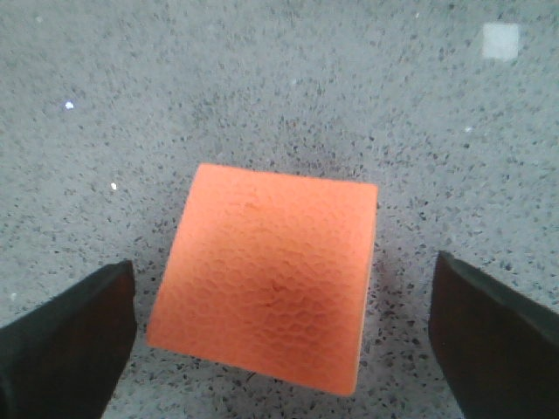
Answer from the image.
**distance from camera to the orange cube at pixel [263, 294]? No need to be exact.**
The depth is 12 centimetres.

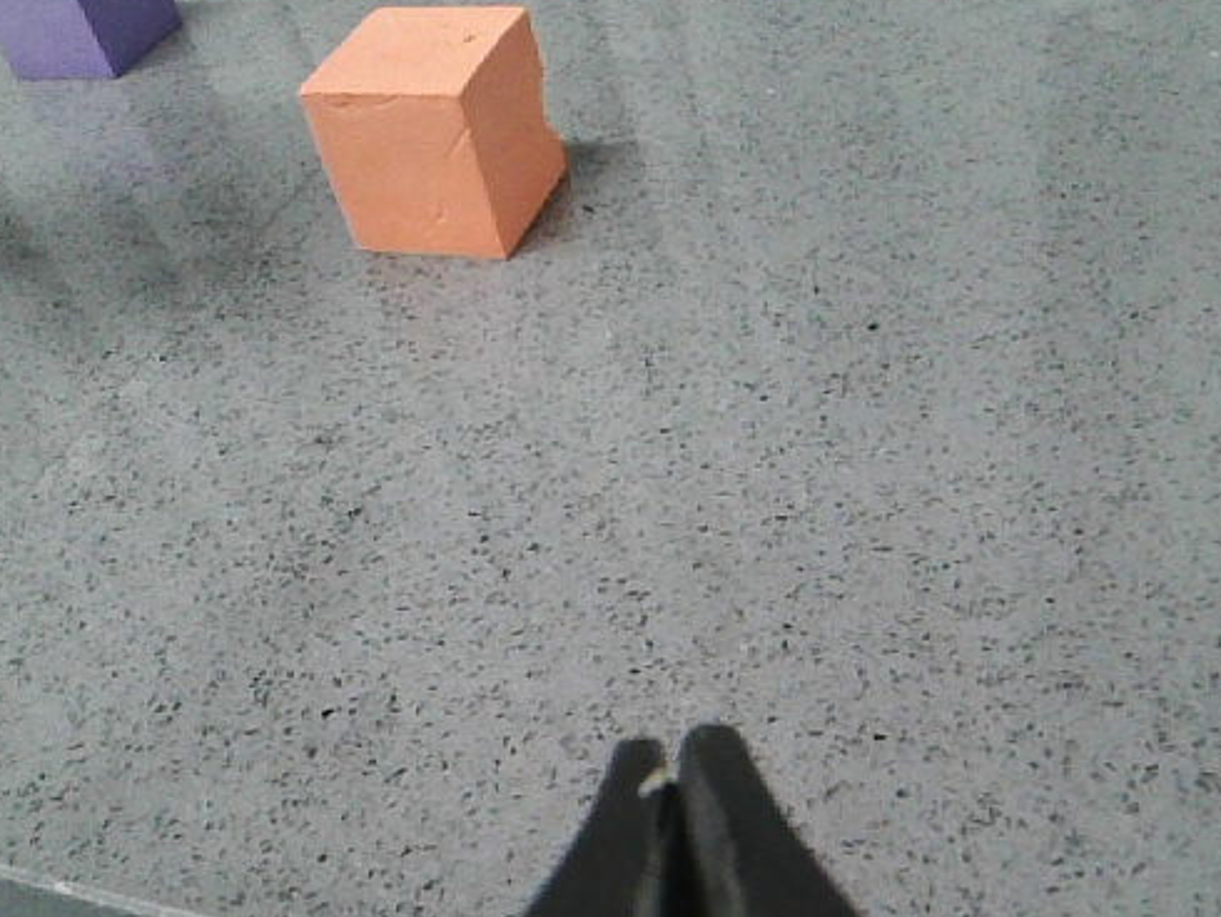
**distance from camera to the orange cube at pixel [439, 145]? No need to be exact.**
The depth is 40 centimetres.

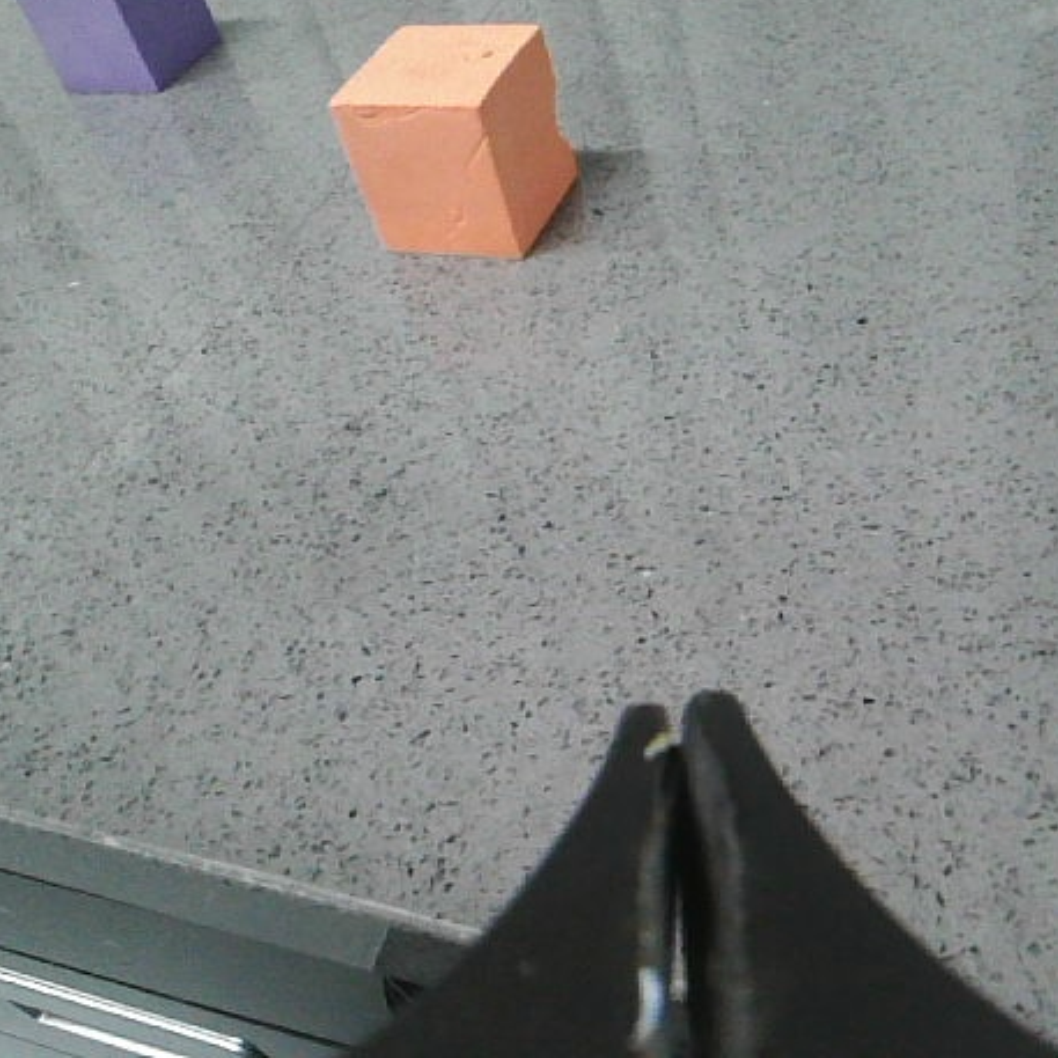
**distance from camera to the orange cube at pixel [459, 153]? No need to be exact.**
The depth is 40 centimetres.

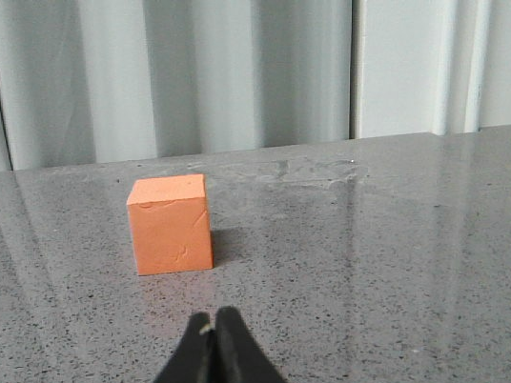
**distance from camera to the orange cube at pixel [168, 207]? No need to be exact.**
The depth is 35 centimetres.

